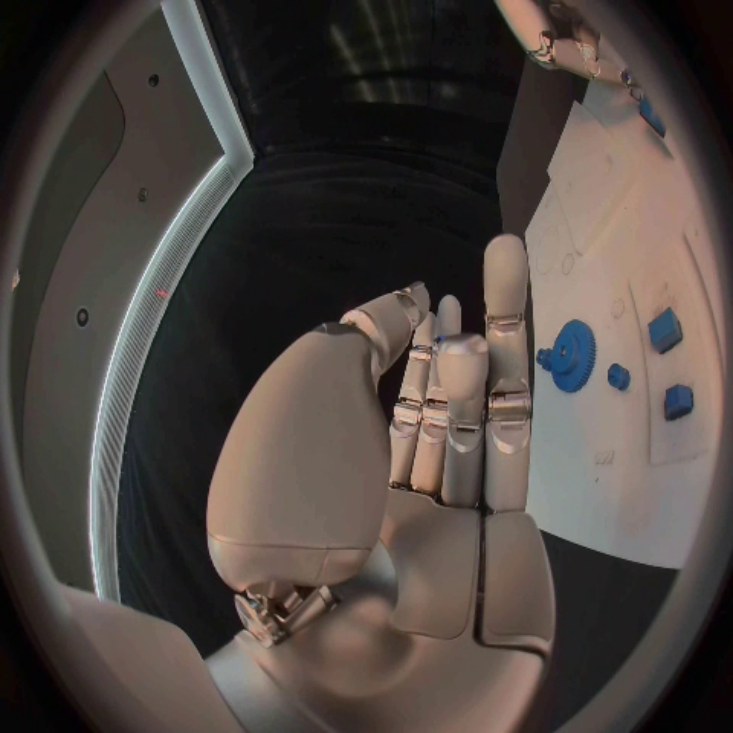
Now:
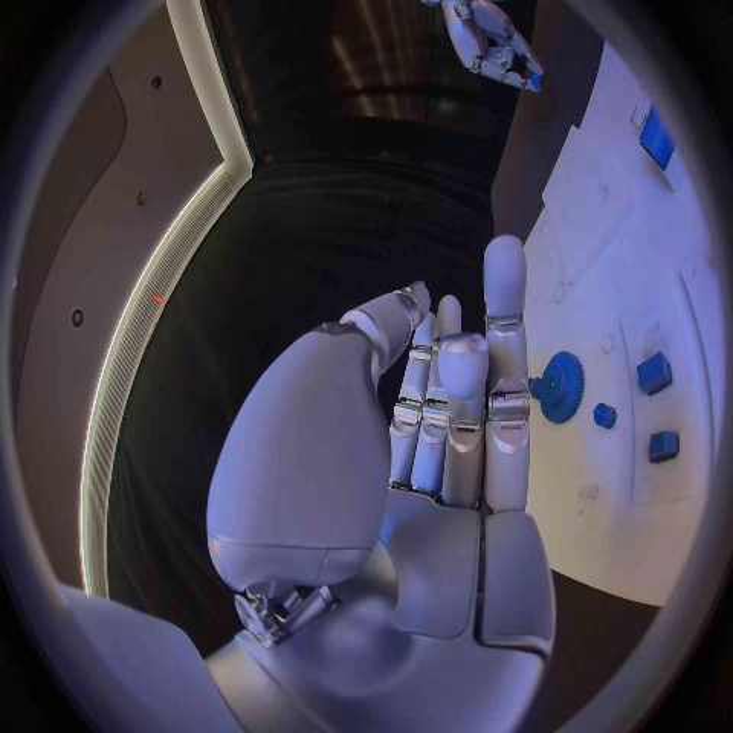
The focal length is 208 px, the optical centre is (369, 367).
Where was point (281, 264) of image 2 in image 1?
[286, 252]
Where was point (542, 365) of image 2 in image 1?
[553, 335]
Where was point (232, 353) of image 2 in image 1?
[239, 342]
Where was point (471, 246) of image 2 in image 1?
[476, 231]
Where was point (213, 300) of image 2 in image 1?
[218, 291]
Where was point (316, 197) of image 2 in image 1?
[319, 184]
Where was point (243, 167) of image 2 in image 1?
[244, 158]
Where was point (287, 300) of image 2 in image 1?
[293, 286]
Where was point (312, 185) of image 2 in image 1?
[314, 173]
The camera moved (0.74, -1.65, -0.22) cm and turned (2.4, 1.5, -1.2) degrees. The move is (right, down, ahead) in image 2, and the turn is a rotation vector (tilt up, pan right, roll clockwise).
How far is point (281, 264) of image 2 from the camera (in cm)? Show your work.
Same point in image 1: (286, 252)
Lens distortion: too large to triangulate
Depth ≈ 80.0 cm
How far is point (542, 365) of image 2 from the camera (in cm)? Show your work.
Same point in image 1: (553, 335)
Lens distortion: too large to triangulate
Depth ≈ 21.9 cm
